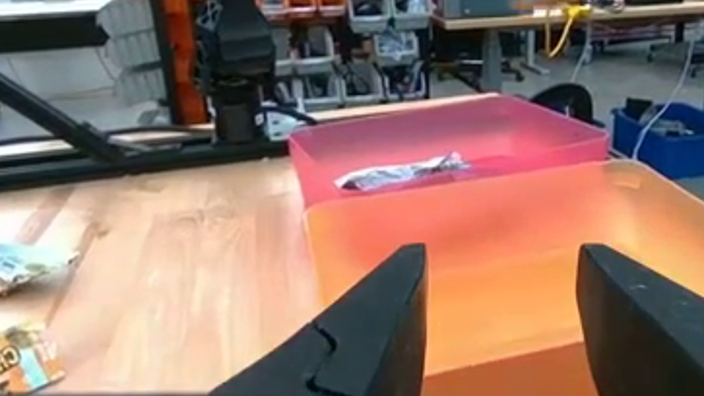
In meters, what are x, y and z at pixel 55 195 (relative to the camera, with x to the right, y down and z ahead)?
(-0.310, -0.005, 0.718)

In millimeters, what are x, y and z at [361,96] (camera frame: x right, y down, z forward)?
(45, -391, 2415)

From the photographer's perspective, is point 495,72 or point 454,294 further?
point 495,72

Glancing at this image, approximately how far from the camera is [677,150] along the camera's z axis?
2.538 metres

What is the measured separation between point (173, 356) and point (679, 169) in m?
2.652

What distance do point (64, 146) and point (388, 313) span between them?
806 mm

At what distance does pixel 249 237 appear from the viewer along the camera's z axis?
57.0cm

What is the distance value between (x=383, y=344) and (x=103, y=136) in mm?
740

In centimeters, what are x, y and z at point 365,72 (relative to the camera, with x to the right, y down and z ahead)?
(5.9, -47.7, 239.0)

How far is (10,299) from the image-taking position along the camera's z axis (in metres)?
0.506

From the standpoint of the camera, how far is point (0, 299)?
508mm

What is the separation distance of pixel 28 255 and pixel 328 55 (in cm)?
188.2

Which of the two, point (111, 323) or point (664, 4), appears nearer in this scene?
point (111, 323)

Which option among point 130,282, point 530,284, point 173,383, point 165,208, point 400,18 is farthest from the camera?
point 400,18

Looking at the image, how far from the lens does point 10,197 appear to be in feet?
2.375

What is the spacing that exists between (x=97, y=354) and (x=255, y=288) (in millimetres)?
109

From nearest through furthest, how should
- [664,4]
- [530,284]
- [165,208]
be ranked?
1. [530,284]
2. [165,208]
3. [664,4]

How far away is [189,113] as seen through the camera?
265.3 centimetres

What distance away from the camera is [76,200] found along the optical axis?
69.3cm

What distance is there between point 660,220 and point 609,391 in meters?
0.389

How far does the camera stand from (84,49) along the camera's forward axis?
3.605 meters

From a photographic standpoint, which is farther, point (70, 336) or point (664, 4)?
point (664, 4)

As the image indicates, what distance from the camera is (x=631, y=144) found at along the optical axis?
2.818 meters
